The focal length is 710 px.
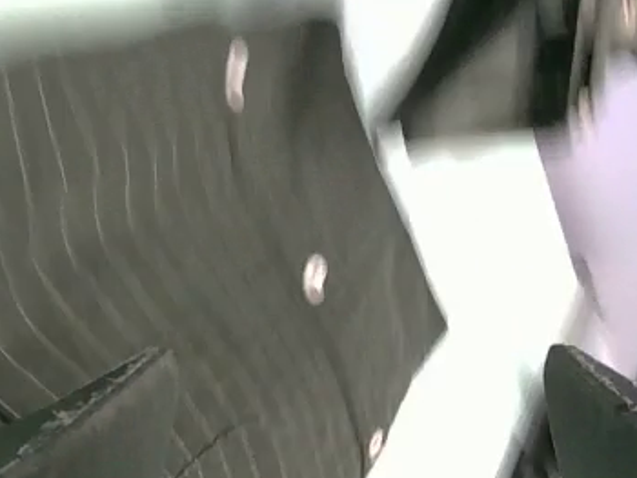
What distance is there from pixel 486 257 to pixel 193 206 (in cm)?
34.2

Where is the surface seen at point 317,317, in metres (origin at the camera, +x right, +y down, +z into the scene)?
(0.000, 0.037, 0.332)

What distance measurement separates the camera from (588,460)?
0.382 feet

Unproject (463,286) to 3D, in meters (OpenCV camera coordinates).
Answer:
(0.106, 0.034, 0.509)

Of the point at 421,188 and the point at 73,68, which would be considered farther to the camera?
the point at 421,188

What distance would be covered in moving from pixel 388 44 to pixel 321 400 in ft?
0.877

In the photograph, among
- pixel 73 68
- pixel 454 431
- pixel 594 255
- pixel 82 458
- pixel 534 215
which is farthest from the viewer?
pixel 594 255

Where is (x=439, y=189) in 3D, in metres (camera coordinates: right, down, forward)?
(0.088, -0.035, 0.508)

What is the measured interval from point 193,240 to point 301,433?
90 mm

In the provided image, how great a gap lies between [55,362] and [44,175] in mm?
57

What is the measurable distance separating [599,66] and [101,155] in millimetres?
228

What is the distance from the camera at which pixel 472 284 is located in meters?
0.528

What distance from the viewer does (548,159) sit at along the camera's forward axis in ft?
2.782

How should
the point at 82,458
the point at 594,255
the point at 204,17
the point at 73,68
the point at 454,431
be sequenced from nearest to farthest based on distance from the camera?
the point at 82,458, the point at 73,68, the point at 204,17, the point at 454,431, the point at 594,255

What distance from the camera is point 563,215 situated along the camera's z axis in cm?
86.7

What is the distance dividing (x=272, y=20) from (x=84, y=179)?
0.159 m

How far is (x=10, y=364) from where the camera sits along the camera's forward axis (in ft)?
0.655

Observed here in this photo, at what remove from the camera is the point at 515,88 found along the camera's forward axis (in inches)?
12.84

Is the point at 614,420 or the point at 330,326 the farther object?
the point at 330,326

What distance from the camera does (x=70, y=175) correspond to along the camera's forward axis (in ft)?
0.758

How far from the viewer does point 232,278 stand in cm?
28.8

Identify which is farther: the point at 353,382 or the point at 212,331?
the point at 353,382

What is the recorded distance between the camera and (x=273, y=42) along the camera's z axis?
35.3cm
